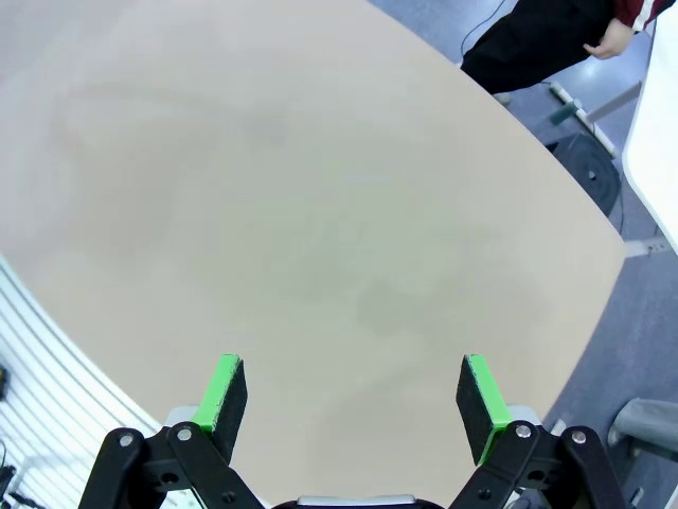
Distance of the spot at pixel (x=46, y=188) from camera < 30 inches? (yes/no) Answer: Yes.
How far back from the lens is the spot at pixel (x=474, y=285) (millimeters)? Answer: I'd estimate 447 millimeters.
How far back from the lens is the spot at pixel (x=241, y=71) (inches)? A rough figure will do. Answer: It's roughly 17 inches from the lens.
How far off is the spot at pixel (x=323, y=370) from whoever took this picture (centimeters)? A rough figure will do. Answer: Roughly 41 centimeters from the viewpoint.
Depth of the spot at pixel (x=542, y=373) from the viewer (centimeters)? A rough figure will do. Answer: 45 centimeters from the camera.
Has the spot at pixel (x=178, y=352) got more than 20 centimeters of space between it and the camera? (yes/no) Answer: Yes.
